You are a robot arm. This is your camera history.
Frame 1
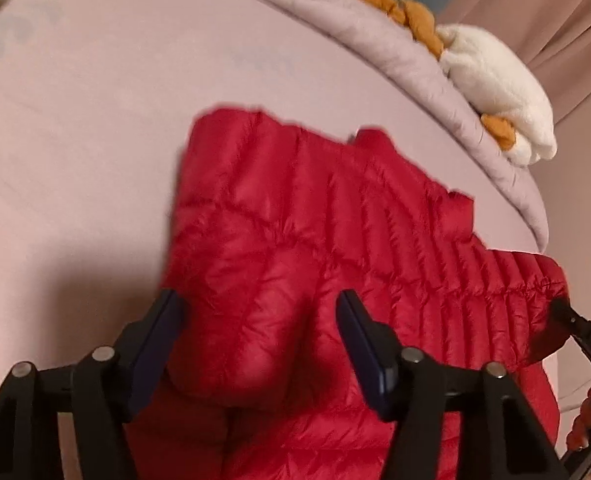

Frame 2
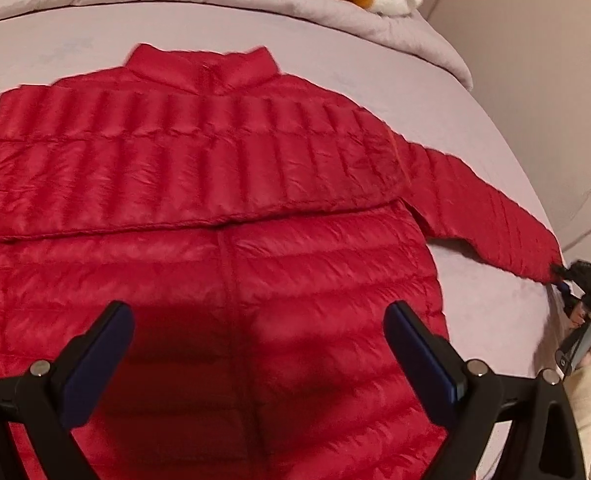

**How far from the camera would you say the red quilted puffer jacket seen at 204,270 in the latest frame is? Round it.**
Approx. 20 centimetres.

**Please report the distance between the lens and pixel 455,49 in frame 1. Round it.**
Approx. 55 centimetres.

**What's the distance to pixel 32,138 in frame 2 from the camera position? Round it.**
Approx. 16 centimetres.

